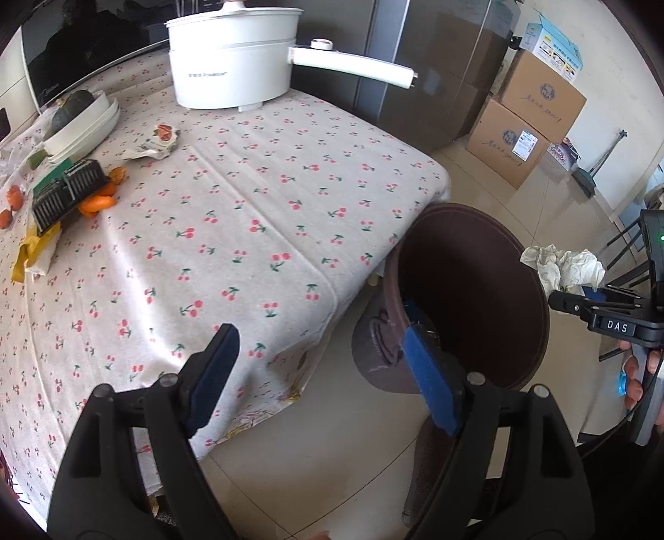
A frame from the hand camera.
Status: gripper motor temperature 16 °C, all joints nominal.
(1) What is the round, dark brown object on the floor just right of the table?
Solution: It is an open bin.
(2) Of the crumpled food wrapper at [156, 141] and the point at [163, 236], which one is farther from the camera?
Solution: The crumpled food wrapper at [156, 141]
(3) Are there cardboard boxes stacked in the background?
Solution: Yes, there are.
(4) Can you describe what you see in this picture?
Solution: A table with a patterned cloth holds a white pot and some food items, with a bin beside it, boxes stacked behind, and a second gripper holding crumpled white material on the right.
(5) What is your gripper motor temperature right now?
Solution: My gripper motor temperature is 16 °C.
